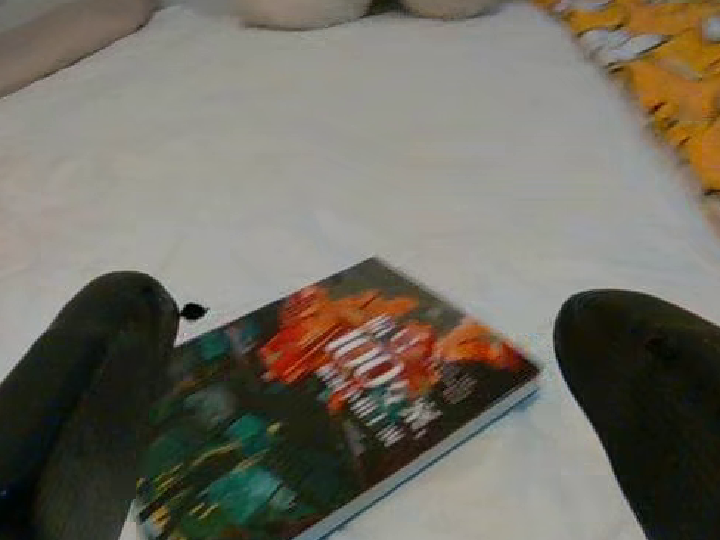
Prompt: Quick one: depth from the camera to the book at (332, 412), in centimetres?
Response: 29.7 centimetres.

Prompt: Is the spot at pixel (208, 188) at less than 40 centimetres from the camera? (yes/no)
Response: No.

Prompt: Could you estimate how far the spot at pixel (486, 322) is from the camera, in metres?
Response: 0.364 metres.

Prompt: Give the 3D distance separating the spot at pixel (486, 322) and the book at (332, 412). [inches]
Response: 4.6 inches.

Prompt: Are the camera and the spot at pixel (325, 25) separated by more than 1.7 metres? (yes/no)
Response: No.

